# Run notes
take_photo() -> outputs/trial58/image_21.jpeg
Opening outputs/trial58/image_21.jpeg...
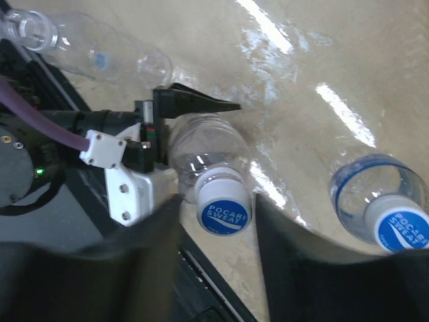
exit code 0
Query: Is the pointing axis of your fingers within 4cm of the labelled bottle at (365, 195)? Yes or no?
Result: No
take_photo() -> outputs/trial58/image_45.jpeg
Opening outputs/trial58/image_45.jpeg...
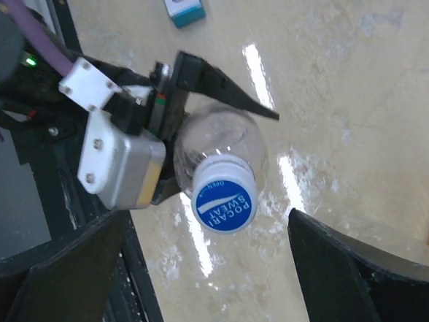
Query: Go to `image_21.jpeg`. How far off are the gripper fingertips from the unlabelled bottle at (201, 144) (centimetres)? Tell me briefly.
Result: 4.8cm away.
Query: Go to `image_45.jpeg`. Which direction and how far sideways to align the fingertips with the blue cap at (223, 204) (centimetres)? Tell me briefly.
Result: 0.8cm to the right to line up with the blue cap at (223, 204).
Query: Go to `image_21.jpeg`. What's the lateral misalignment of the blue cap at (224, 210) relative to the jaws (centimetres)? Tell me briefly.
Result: Looks like 0.4cm to the right.
